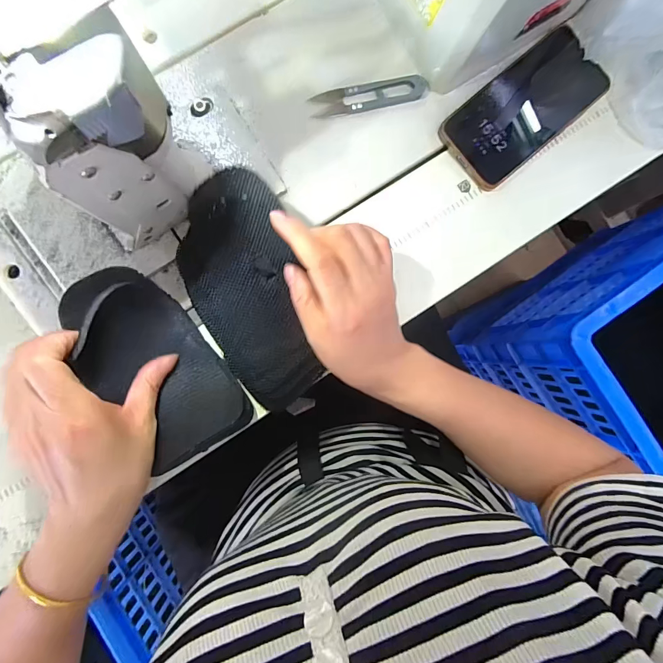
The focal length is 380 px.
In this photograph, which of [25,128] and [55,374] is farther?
[55,374]

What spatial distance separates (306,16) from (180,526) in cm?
55.2

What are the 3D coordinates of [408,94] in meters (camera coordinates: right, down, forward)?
(0.069, -0.211, 0.337)

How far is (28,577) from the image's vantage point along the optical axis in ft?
0.78

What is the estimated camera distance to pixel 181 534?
461 mm

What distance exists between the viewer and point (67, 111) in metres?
0.15

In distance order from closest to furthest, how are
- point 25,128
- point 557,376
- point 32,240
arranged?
point 25,128
point 32,240
point 557,376

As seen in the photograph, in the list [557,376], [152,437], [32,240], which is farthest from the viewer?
[557,376]

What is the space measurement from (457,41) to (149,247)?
0.29 meters

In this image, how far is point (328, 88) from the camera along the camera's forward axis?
33.0 cm

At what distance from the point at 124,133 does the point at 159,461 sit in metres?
0.23

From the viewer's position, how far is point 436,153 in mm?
349

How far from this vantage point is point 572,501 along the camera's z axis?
10.52 inches

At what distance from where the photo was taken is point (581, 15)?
332 millimetres

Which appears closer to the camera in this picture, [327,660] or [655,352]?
[327,660]

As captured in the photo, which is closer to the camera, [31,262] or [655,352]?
[31,262]

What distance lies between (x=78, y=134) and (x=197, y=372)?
183 millimetres

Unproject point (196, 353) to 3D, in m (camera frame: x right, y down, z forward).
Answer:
(-0.108, 0.017, 0.302)

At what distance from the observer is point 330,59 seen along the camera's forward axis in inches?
12.93

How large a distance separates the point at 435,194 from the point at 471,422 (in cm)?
20.7

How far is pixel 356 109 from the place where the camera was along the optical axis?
33.5 cm

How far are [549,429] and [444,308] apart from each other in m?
0.88

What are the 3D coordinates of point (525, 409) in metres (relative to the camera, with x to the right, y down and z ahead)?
(0.165, 0.066, 0.321)
